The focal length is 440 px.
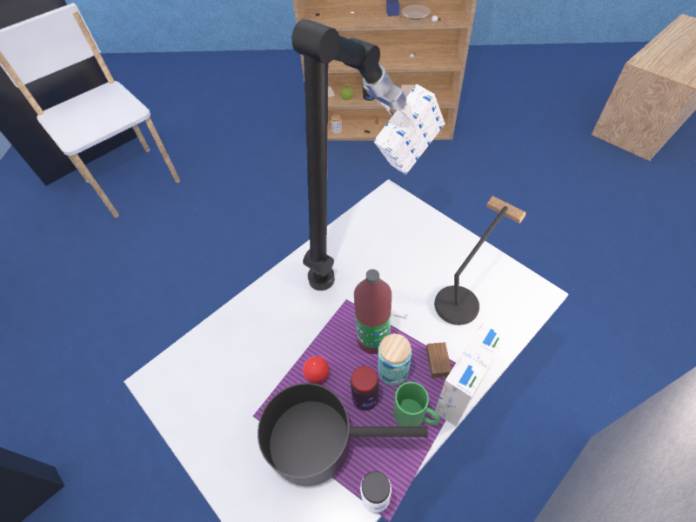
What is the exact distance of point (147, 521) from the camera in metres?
1.54

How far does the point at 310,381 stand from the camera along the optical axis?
110.9 cm

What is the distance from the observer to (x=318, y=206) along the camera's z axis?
106.9 centimetres

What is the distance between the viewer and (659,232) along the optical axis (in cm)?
216.4

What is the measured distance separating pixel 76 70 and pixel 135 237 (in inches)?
37.57

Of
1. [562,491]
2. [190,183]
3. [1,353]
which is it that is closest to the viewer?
[562,491]

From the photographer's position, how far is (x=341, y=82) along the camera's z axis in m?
2.60

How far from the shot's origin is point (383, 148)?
1238 millimetres

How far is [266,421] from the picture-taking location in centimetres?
101.4

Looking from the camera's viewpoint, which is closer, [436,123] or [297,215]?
[436,123]

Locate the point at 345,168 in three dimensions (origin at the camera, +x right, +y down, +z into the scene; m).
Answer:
(-0.013, -0.533, 2.547)

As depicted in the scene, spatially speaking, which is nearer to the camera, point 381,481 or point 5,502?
point 381,481

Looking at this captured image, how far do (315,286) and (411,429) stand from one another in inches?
20.04

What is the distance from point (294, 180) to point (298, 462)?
5.771 ft

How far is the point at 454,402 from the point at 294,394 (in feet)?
1.22

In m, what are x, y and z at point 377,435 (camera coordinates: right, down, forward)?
(0.062, 0.369, 0.937)

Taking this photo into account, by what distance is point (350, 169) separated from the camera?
254.1 cm
